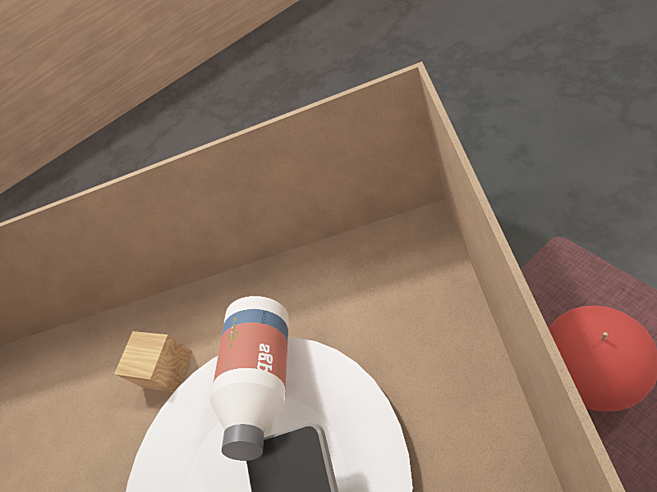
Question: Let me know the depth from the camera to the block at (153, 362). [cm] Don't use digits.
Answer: forty-five centimetres

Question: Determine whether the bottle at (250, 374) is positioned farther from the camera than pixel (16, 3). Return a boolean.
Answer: false

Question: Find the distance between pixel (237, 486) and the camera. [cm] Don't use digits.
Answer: forty-one centimetres

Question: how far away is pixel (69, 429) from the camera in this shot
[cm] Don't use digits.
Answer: fifty centimetres

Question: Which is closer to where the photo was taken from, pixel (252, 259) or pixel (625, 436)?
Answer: pixel (625, 436)

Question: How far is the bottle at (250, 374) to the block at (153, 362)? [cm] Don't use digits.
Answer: fourteen centimetres

